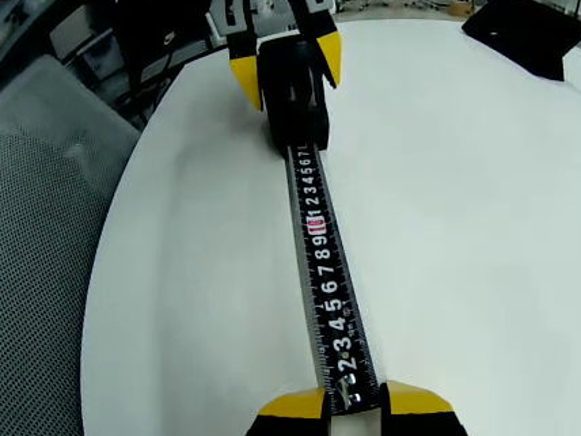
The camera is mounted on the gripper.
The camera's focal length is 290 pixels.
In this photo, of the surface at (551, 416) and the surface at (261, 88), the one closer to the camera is the surface at (551, 416).
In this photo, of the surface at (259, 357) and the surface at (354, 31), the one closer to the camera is the surface at (259, 357).
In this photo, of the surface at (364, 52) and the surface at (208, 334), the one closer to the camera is the surface at (208, 334).
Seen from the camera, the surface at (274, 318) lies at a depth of 14.8 centimetres.
